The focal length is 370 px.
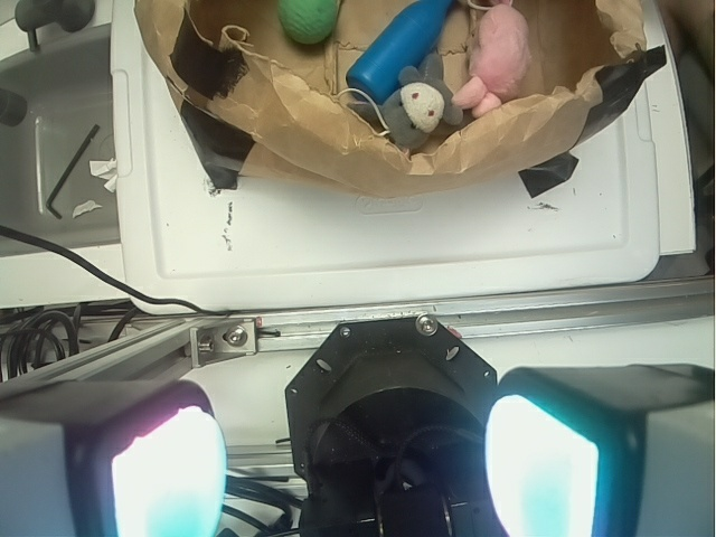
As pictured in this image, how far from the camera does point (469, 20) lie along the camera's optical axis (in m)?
0.27

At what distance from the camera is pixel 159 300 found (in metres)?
0.32

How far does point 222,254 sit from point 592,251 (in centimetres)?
30.5

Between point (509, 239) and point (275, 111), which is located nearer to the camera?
point (275, 111)

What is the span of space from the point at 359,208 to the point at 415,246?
55 mm

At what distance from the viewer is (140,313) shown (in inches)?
12.96

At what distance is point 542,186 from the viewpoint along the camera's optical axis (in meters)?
0.28

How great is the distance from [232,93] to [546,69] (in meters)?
0.24

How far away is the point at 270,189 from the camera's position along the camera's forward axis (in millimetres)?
307

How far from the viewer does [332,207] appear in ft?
0.99

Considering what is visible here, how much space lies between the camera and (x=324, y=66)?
285 millimetres

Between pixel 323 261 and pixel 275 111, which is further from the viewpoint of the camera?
pixel 323 261

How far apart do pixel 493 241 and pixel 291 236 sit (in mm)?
164

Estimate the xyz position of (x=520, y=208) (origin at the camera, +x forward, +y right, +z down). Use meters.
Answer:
(0.290, 0.144, -0.052)

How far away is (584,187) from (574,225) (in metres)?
0.03

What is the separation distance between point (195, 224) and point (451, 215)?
0.21m

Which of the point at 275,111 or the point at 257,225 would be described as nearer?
the point at 275,111

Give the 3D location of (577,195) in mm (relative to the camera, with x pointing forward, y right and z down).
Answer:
(287, 191, -63)

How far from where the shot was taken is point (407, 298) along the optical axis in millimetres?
298

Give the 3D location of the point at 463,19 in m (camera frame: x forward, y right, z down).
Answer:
(0.273, 0.096, -0.197)

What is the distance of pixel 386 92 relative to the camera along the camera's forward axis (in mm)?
257
